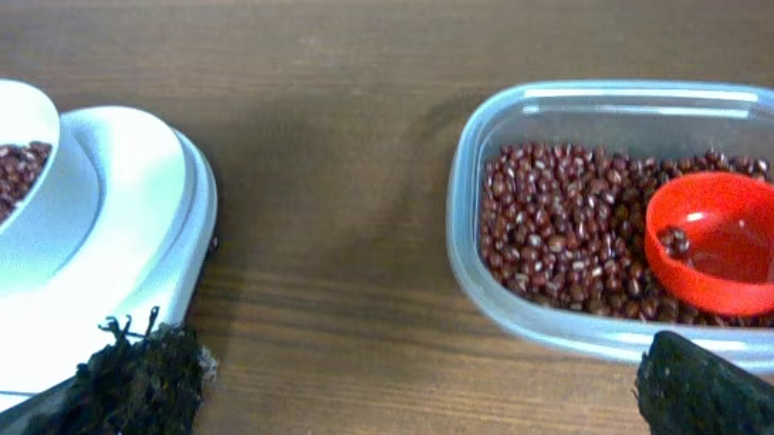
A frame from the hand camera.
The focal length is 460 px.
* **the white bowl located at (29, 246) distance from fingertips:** 8.0 in
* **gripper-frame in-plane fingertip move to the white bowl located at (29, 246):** 6.9 in to the left, 1.5 in down
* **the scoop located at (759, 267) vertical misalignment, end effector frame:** 1.5 in down
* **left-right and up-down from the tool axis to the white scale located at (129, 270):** 5.8 in to the left, 2.4 in down
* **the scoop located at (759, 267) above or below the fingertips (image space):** above
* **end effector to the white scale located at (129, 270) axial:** 4.5 in
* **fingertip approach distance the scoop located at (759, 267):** 3.3 in
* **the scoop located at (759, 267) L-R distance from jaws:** 5.3 in to the right
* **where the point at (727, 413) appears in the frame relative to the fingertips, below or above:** below
